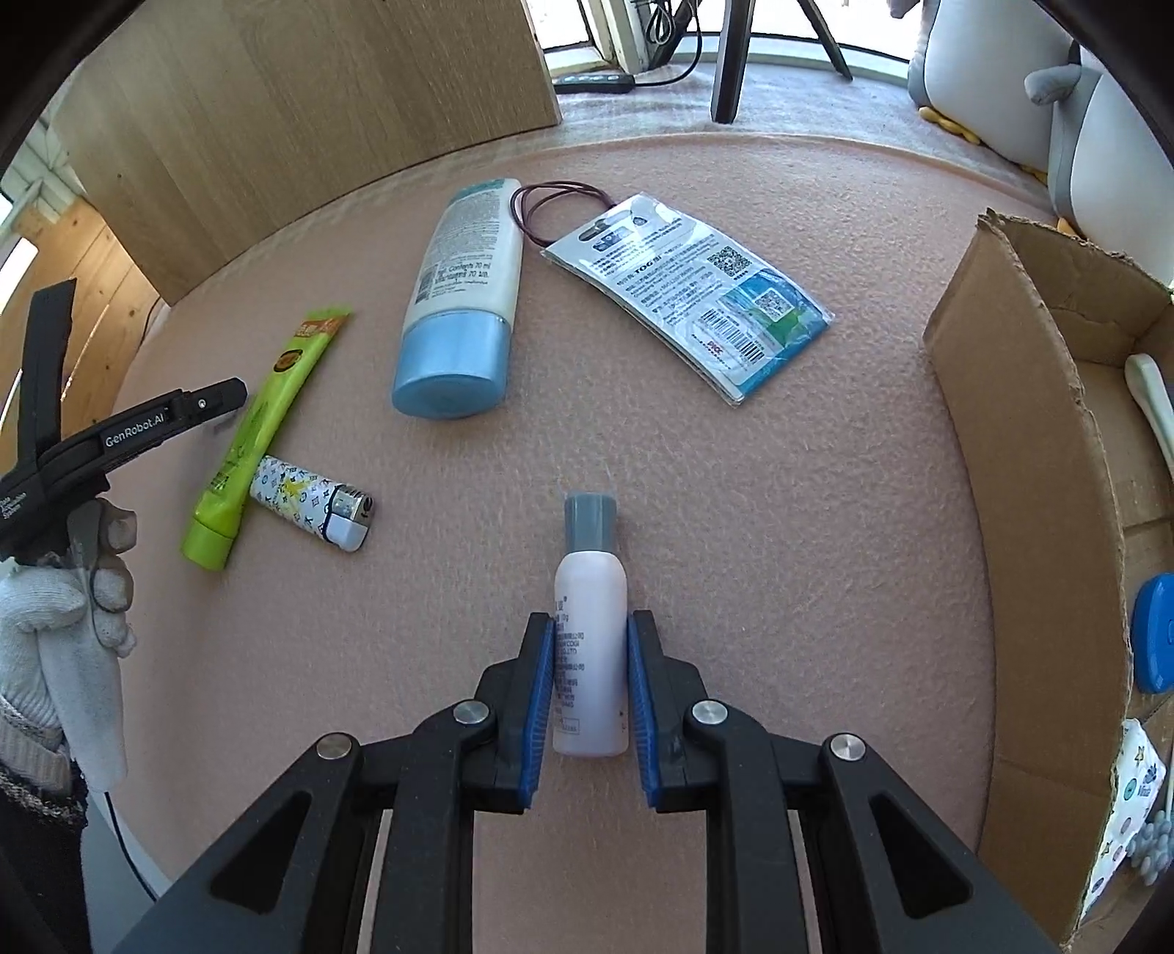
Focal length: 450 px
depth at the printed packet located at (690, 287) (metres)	0.15
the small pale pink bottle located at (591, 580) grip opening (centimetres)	2
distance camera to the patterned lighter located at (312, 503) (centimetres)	16
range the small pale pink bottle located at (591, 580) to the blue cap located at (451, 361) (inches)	3
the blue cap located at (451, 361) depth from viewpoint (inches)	5
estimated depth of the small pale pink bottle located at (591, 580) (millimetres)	113
